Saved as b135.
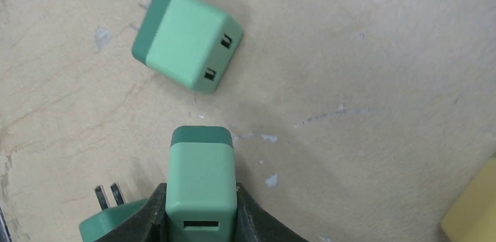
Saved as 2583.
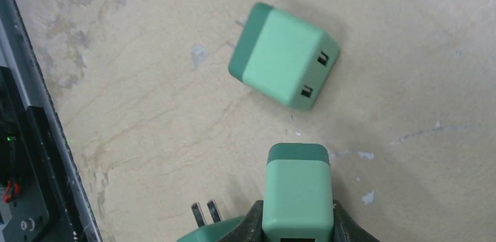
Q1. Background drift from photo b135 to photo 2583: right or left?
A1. right

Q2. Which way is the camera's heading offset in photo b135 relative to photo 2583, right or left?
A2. right

